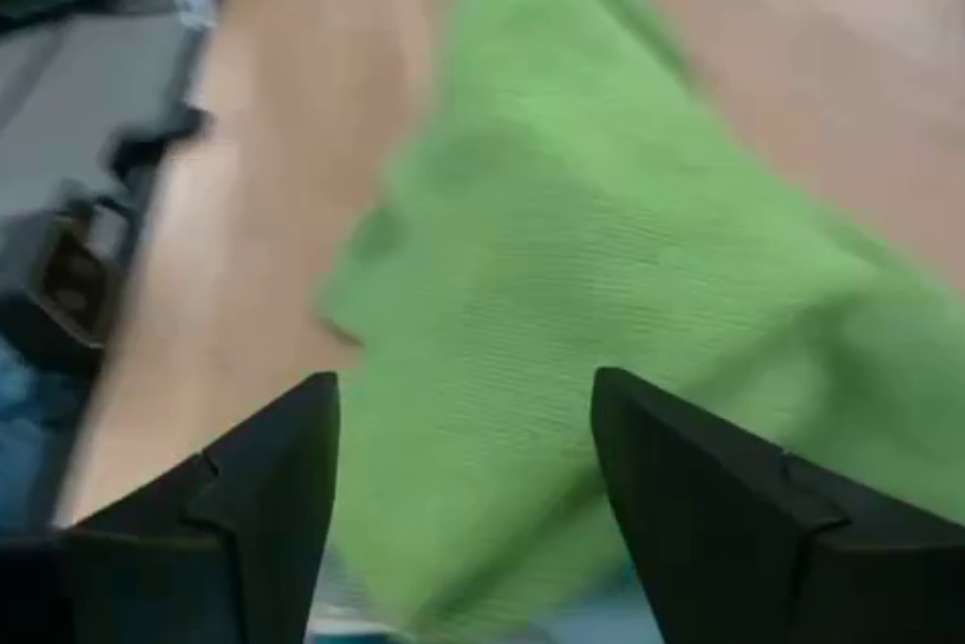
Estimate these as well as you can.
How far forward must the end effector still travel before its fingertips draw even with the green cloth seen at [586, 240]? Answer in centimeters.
6

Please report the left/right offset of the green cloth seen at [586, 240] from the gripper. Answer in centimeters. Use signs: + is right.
4

